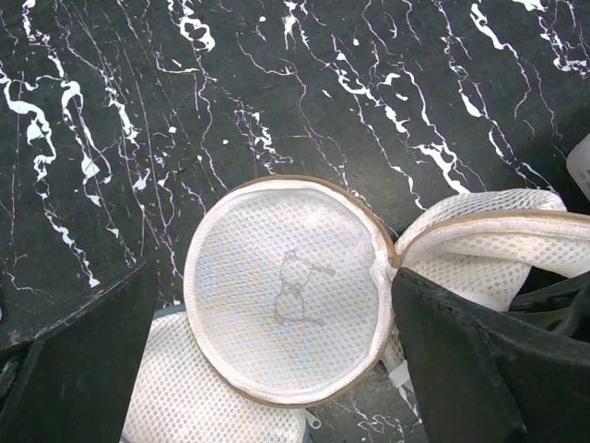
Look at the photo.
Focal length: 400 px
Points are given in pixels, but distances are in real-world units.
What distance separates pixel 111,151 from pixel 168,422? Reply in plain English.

About 228 millimetres.

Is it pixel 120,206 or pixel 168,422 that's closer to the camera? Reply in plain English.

Pretty sure it's pixel 168,422.

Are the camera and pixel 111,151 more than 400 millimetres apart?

Nope.

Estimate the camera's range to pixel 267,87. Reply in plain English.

It's about 363 millimetres away.

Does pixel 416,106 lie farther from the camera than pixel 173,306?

Yep.

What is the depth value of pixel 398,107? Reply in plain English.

367 millimetres or so.

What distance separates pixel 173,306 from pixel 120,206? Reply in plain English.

About 104 millimetres.

